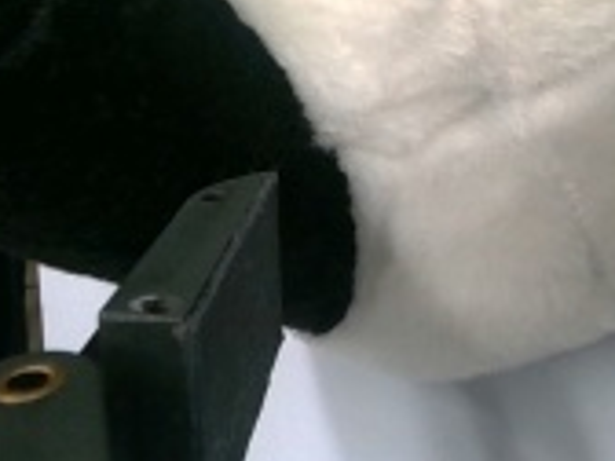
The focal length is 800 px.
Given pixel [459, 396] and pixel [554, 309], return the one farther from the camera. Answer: pixel [459, 396]
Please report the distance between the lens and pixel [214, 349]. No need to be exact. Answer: 7 centimetres
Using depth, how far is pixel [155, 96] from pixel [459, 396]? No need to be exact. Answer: 10 centimetres
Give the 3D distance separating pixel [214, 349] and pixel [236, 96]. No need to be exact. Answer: 4 centimetres
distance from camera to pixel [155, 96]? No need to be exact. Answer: 10 centimetres
